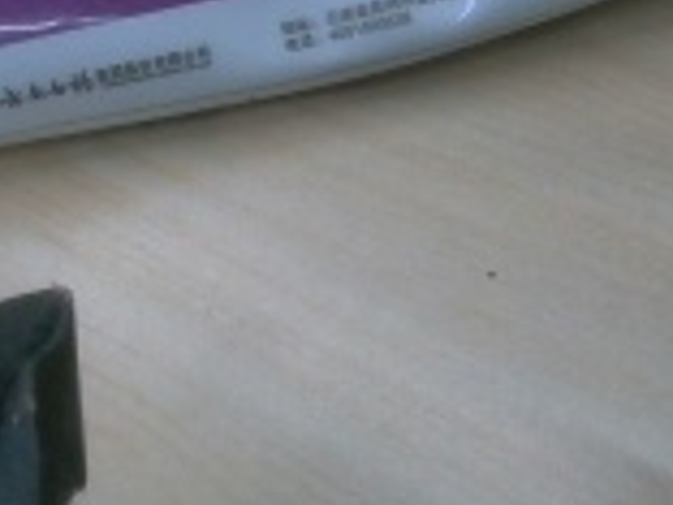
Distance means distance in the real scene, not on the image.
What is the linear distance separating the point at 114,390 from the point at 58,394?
0.044 m

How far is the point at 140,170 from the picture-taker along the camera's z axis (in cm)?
15.1

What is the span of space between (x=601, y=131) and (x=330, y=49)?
0.044m

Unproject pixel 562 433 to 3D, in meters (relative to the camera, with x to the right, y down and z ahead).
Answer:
(0.030, 0.024, 0.124)

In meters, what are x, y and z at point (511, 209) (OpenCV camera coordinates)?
(0.026, -0.006, 0.141)

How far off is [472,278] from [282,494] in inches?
1.61

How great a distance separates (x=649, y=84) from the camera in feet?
0.491

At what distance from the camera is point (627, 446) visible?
12.2 centimetres

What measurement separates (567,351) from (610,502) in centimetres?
2.1

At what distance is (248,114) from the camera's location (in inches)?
6.06

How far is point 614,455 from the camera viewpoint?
12.2 cm

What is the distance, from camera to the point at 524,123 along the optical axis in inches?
5.83

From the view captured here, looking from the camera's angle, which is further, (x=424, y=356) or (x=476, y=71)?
(x=476, y=71)

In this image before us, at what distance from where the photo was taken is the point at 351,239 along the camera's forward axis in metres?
0.141

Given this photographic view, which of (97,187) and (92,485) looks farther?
(97,187)

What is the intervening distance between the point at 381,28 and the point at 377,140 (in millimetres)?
18

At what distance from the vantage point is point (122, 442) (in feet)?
0.421

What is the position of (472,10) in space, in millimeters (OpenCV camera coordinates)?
(20, -36, 142)

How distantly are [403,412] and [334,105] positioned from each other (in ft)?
0.174

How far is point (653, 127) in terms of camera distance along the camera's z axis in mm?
146

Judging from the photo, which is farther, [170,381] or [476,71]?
[476,71]
